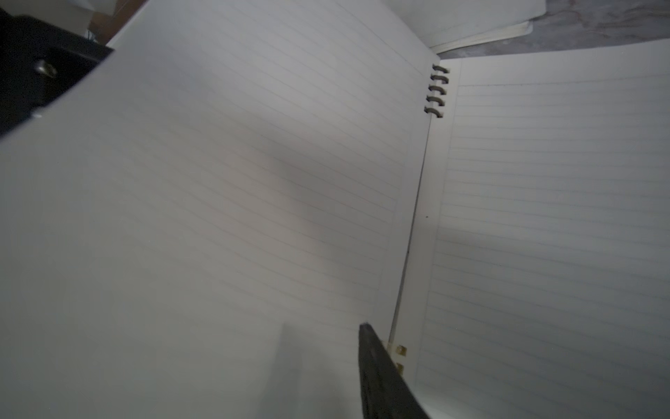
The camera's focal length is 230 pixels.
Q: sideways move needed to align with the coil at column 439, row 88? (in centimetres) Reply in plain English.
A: The off-center distance of the coil at column 439, row 88 from the gripper centerline is 9.7 cm right.
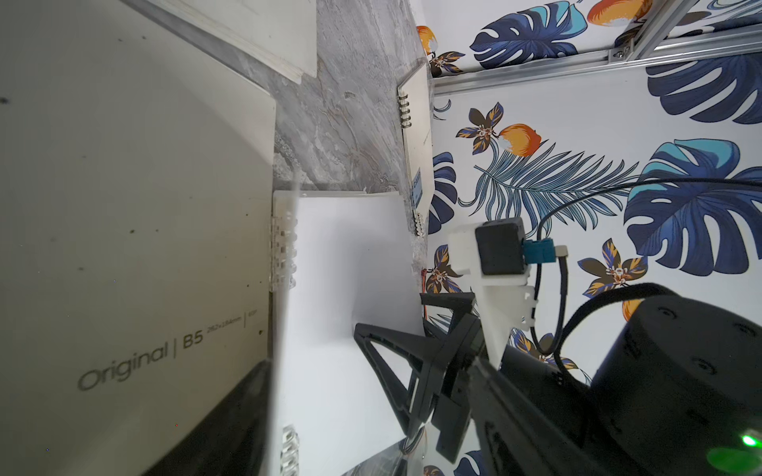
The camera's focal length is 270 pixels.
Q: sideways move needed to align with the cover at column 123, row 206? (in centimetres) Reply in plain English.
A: The off-center distance of the cover at column 123, row 206 from the gripper centerline is 9.5 cm left.
